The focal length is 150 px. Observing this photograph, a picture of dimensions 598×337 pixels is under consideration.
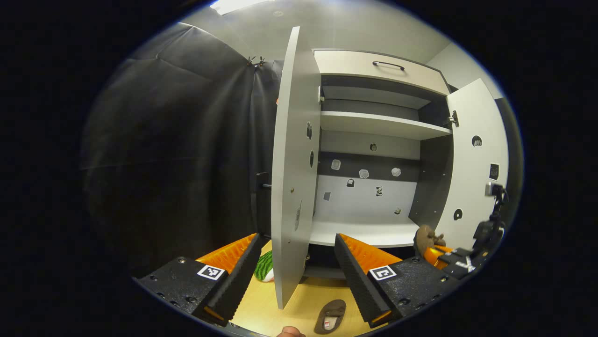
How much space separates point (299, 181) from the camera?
0.825 feet

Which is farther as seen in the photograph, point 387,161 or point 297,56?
point 387,161

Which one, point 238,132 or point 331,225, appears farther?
point 238,132

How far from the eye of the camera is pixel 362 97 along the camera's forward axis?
48.2cm

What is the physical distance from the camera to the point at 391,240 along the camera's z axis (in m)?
0.379

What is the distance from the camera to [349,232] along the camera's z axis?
47.2 cm

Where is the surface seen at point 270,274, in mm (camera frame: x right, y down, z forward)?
(-127, 516, 498)

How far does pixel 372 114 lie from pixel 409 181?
384mm

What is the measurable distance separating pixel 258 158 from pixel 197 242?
22.87 inches

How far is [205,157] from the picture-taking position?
1.649 feet

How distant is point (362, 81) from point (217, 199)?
0.745 metres

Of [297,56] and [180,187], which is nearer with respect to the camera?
[297,56]

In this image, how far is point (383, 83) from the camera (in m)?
0.335

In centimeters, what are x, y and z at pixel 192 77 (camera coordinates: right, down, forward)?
(-40.8, -40.2, 34.8)

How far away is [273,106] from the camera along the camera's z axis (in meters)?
0.781

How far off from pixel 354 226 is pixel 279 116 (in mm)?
531

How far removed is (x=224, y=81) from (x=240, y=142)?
0.374 metres

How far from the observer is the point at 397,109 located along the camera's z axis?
1.579 ft

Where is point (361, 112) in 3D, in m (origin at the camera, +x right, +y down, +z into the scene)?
(0.253, -0.266, 0.530)

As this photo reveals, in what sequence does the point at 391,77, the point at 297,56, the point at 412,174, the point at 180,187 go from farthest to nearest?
the point at 412,174, the point at 180,187, the point at 391,77, the point at 297,56

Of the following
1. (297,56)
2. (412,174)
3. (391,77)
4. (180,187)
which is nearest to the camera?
(297,56)

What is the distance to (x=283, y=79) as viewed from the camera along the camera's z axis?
0.173 metres

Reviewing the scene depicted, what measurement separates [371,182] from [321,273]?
0.447m
